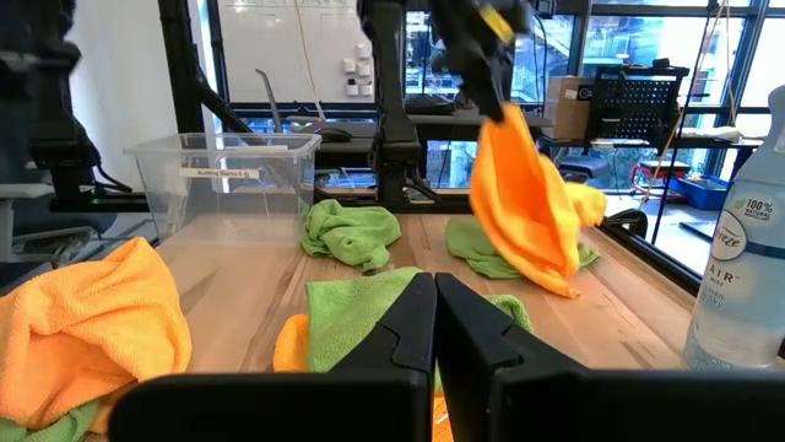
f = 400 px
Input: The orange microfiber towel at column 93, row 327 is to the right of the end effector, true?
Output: no
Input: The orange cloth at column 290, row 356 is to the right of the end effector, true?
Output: no
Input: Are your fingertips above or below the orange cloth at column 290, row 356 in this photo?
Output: above
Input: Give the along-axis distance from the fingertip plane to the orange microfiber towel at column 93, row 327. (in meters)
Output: 0.148 m
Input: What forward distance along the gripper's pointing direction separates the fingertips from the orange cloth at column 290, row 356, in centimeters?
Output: 18.7 cm
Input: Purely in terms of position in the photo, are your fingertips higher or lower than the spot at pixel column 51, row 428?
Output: higher
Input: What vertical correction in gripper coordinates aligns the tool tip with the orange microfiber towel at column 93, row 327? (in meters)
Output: 0.119 m down
